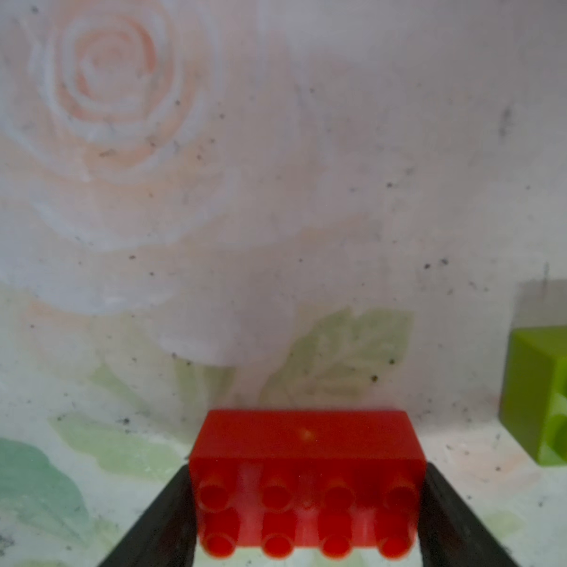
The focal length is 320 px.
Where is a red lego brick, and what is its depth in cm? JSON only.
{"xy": [302, 479], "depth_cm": 8.2}
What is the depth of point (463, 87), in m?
0.079
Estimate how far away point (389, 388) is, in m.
0.103
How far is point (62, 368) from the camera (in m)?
0.100
